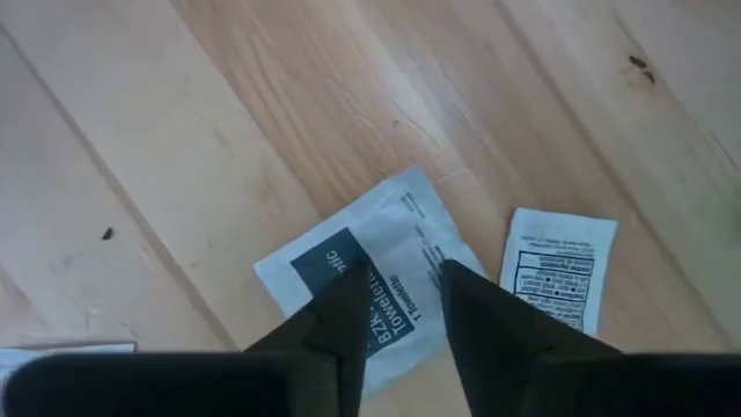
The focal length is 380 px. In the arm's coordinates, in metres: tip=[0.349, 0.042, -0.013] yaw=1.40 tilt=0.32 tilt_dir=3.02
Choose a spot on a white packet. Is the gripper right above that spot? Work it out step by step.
White packet: at (391, 231)
Where the gripper would land: (410, 273)
Error right in the image ≈ -0.006 m
Error up in the image ≈ 0.013 m
Image right, in the arm's axes = (cos(yaw), sin(yaw)) = (cos(1.40), sin(1.40)) = (0.170, 0.985)
Image up, in the arm's axes = (-sin(yaw), cos(yaw)) = (-0.985, 0.170)
Move = error right * image right + error up * image up = -0.006 * (0.170, 0.985) + 0.013 * (-0.985, 0.170) = (-0.014, -0.004) m
Goal = tip + move = (0.349, 0.042) + (-0.014, -0.004) = (0.335, 0.038) m
Distance to move = sqrt((-0.014)^2 + (-0.004)^2) = 0.015 m
Lined up (within 0.02 m)? 0.015 < 0.02, so yes
